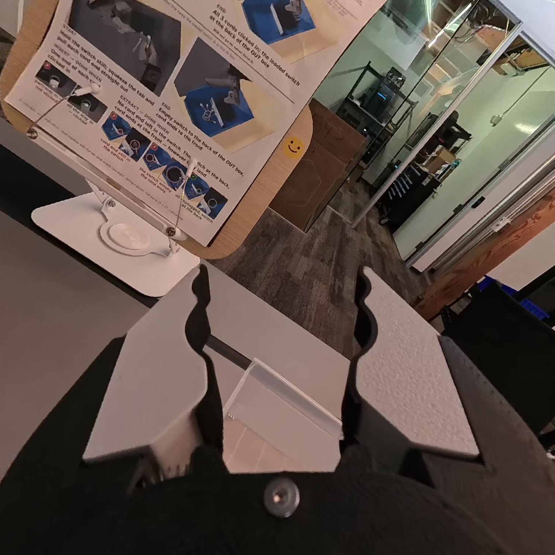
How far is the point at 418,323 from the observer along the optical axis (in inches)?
3.71

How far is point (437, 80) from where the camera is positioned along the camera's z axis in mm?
4800

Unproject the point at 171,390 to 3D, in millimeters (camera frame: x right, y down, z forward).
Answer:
(-26, 28, 73)

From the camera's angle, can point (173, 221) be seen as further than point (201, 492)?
Yes

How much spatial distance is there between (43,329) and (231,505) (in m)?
0.404

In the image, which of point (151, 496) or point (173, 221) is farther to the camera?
point (173, 221)

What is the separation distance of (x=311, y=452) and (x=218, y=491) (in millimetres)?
391

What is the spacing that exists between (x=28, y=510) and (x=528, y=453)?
9.5 cm

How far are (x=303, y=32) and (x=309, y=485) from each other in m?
0.435

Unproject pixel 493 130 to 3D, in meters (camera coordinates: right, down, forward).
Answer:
(2.938, -1.961, 4.038)

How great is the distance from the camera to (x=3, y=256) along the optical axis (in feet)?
1.276

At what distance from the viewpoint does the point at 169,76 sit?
1.184 feet

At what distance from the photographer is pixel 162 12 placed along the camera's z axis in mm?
348

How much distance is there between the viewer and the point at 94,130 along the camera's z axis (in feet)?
1.223

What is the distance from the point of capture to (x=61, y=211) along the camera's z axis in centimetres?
48.8

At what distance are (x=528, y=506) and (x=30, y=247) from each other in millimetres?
538

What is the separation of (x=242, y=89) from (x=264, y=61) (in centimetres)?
3.9

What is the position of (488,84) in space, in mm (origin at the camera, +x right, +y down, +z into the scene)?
(3508, -3157, 4967)

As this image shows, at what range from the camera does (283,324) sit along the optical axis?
1.964ft

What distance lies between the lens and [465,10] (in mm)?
3612
